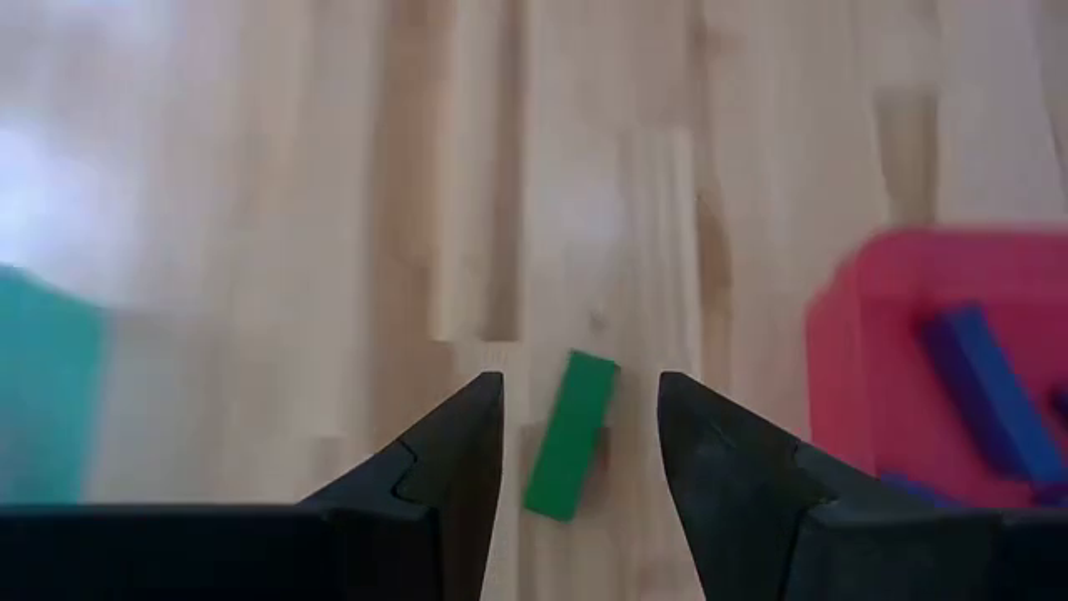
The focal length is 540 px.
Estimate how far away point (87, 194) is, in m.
0.310
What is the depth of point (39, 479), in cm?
25.1
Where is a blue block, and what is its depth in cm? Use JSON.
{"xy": [965, 356], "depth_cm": 23.0}
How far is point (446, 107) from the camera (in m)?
0.301
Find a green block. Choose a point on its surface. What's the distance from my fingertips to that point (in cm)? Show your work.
Where the fingertips would meet: at (587, 399), depth ≈ 11.0 cm
Green block: at (564, 458), depth ≈ 25.2 cm
Forward = object depth − fingertip depth = 25.2 − 11.0 = 14.2 cm
Right of the fingertips ≈ 0.3 cm
Down from the fingertips ≈ 5.3 cm
Total distance = √(forward² + right² + down²) = √(14.2² + 0.3² + 5.3²) = 15.2 cm
